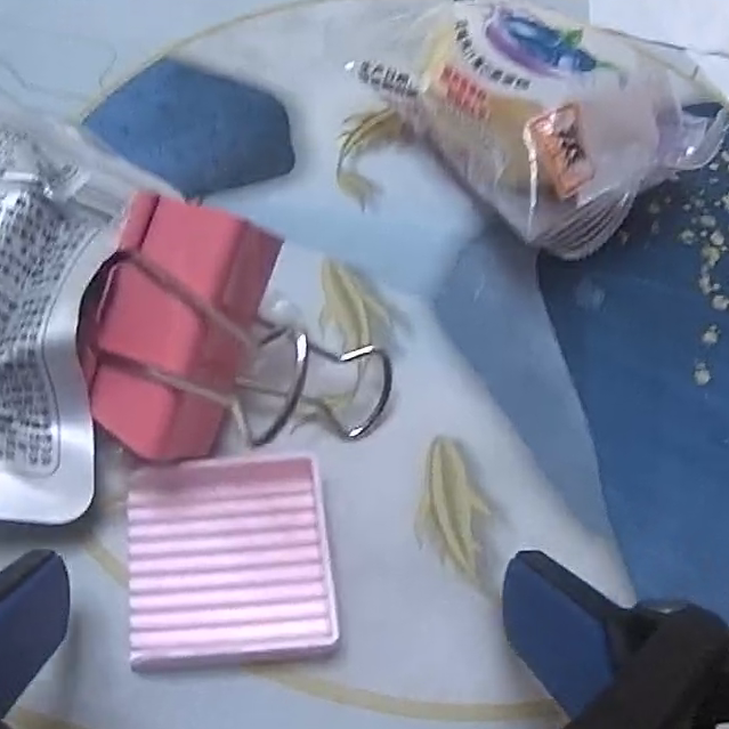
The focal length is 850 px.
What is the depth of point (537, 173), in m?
0.19
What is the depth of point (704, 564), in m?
0.17
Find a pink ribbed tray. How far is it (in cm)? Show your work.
Location: (228, 541)
Endpoints: (129, 567), (329, 553)
Size in the image = √((329 - 129)² + (567 - 553)²) = 200 px
True size ≈ 4.2 cm
Depth = focal length · true size / size in the image = 850 · 4.2 / 200 = 17.9 cm
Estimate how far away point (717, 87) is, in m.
0.27
